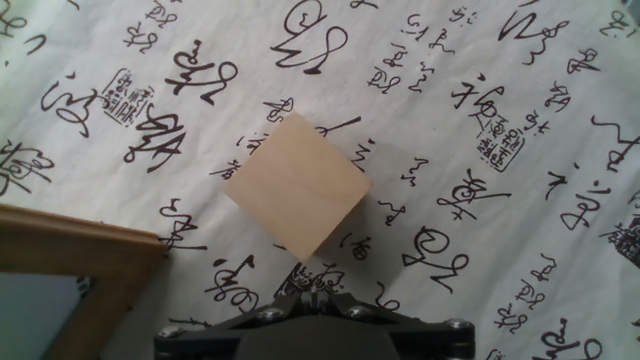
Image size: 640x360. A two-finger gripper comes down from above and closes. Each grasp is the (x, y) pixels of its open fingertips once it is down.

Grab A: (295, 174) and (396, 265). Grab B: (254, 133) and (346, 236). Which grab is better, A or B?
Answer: B

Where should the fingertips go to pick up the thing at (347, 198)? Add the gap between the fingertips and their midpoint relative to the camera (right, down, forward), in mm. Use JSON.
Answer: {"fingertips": [[247, 140], [348, 232]], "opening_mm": 83, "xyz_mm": [-15, 6, 275]}

